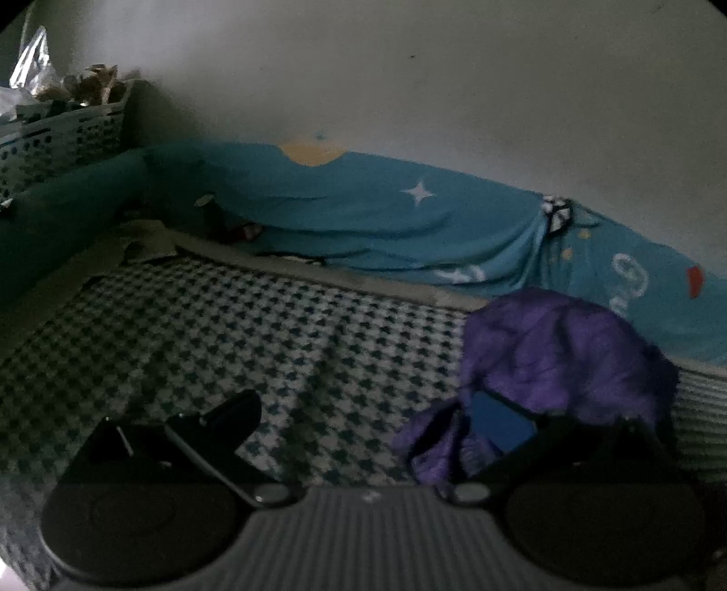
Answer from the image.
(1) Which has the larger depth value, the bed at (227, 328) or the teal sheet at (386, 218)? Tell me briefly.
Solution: I think the teal sheet.
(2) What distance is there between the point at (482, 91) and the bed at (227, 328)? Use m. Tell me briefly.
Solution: approx 0.488 m
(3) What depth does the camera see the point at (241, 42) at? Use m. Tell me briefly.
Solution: Maybe 0.423 m.
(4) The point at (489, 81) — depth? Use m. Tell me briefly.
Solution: The camera is 0.406 m from the point at (489, 81).
